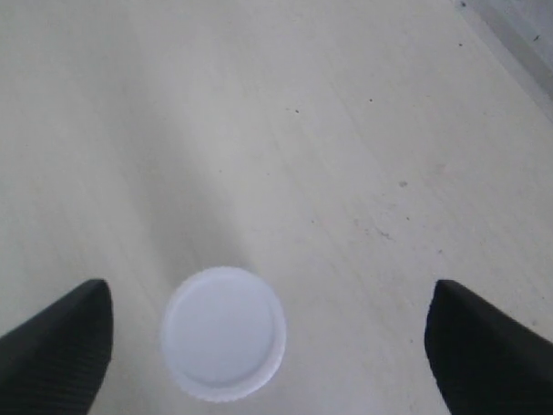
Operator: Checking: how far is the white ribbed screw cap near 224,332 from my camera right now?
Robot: Estimated at 5.0 in.
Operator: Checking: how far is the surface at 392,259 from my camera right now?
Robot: Estimated at 8.2 in.
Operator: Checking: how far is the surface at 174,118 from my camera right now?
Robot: Estimated at 9.2 in.
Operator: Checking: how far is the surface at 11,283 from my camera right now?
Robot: Estimated at 8.0 in.
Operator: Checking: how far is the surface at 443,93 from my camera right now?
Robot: Estimated at 9.5 in.
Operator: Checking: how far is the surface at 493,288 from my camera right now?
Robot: Estimated at 8.1 in.
